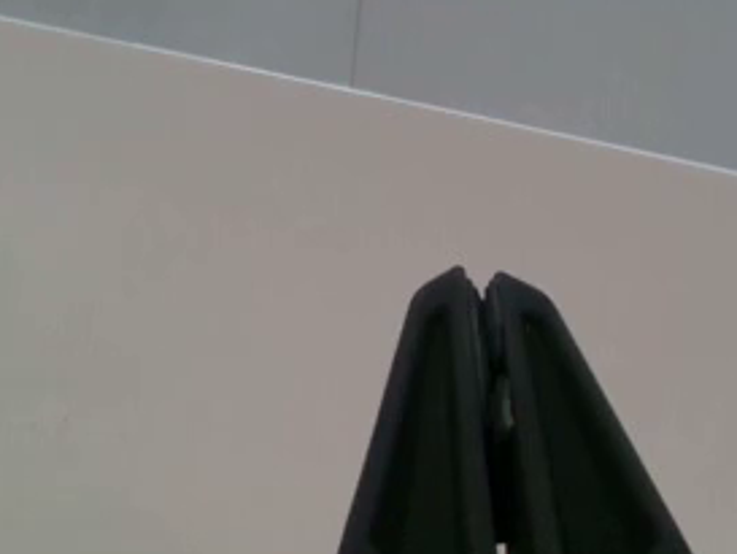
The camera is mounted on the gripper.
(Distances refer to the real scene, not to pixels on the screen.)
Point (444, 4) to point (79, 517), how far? About 507 mm, straight-line.
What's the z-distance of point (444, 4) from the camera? I'd say 699 mm.
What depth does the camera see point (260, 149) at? Roughly 549 mm from the viewpoint.
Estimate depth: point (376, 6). Maybe 719 mm.
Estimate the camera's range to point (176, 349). I'd say 399 mm.
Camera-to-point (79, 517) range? Somewhere near 324 mm.
